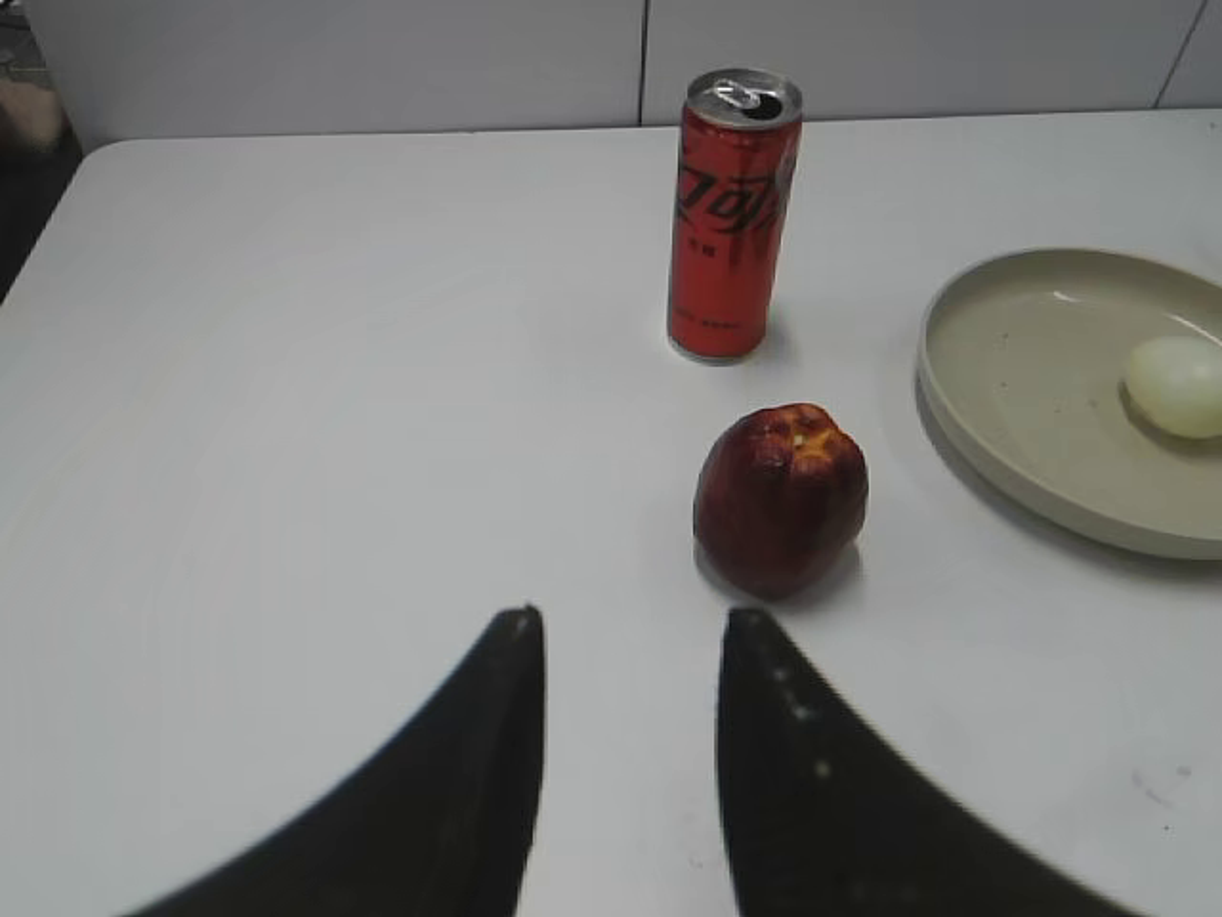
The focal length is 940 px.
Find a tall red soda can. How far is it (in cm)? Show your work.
Location: (730, 214)
Opposite edges: (708, 359), (749, 70)
Size in the image = sqrt((749 - 708)**2 + (359 - 70)**2) = 292 px
Real size ~ 13.9 cm
Distance = focal length * real size / size in the image = 940 * 13.9 / 292 = 44.7 cm
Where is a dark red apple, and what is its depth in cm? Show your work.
Location: (781, 501)
Opposite edges: (713, 565), (845, 432)
Size in the image = sqrt((845 - 713)**2 + (565 - 432)**2) = 187 px
Real size ~ 7.3 cm
Distance = focal length * real size / size in the image = 940 * 7.3 / 187 = 36.7 cm
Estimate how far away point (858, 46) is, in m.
0.637
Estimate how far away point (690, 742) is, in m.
0.342
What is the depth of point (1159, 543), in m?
0.375
